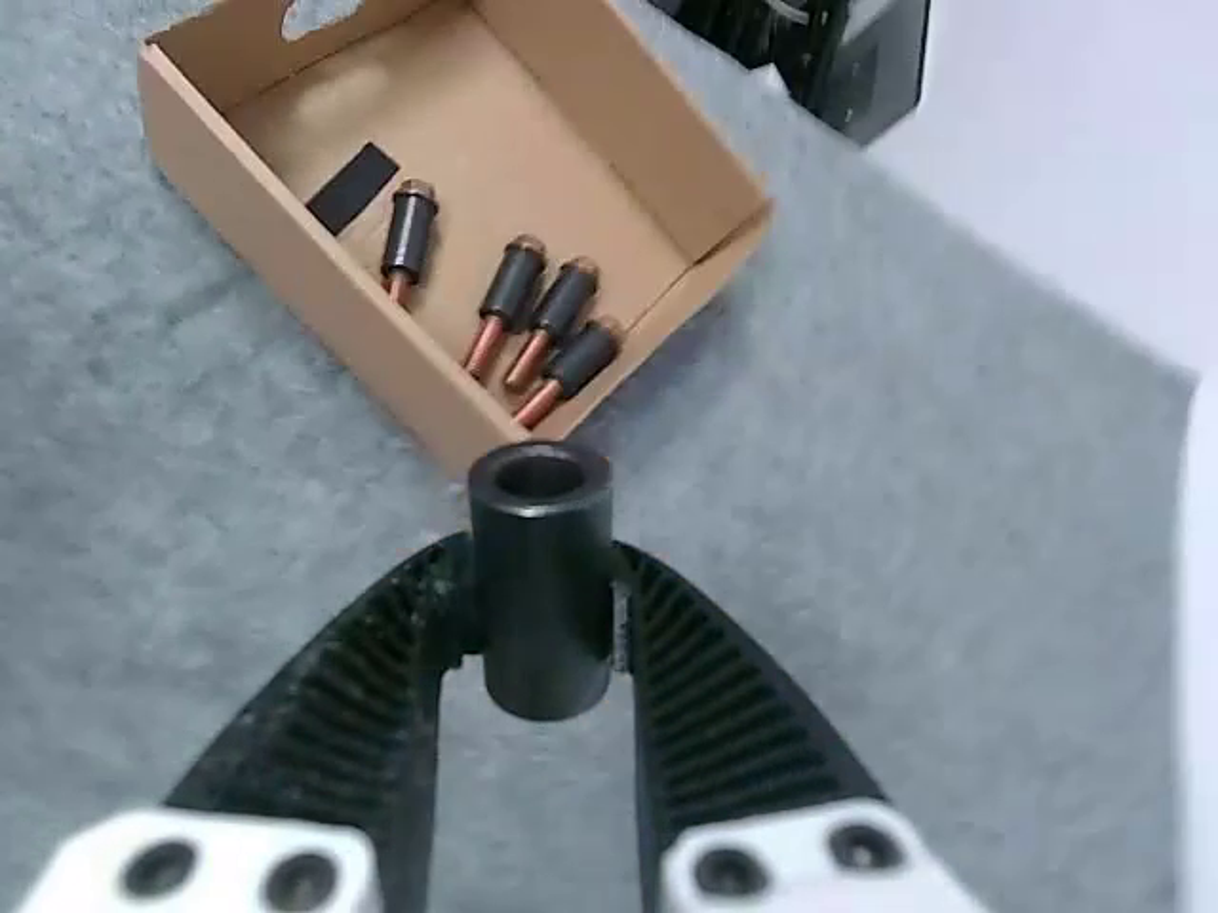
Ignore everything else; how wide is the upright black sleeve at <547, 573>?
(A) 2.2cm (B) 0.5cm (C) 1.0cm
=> (A)
